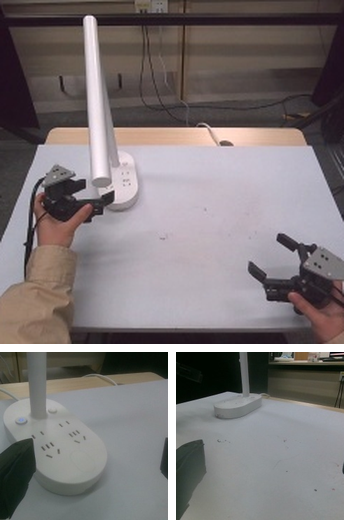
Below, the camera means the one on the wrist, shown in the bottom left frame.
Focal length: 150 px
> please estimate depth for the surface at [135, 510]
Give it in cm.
I'd estimate 18.5 centimetres.
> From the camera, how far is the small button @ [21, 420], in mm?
The small button @ [21, 420] sits about 215 millimetres away.
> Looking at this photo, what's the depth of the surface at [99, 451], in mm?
About 202 millimetres from the camera.
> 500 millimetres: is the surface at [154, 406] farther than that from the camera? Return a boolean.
False
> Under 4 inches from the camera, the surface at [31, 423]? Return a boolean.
False
